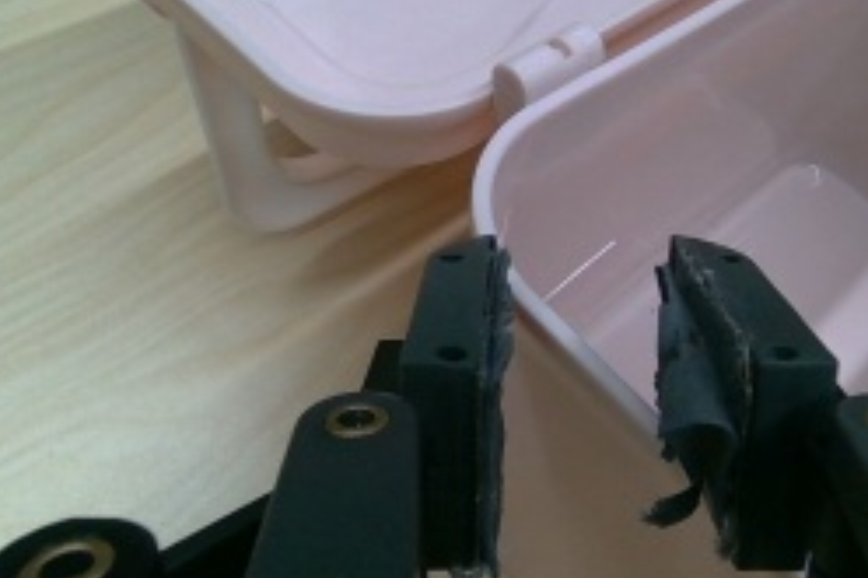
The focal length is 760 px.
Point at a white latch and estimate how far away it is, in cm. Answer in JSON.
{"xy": [565, 57], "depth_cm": 11.8}
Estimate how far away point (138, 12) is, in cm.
29.7
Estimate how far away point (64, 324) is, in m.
0.223
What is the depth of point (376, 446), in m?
0.066
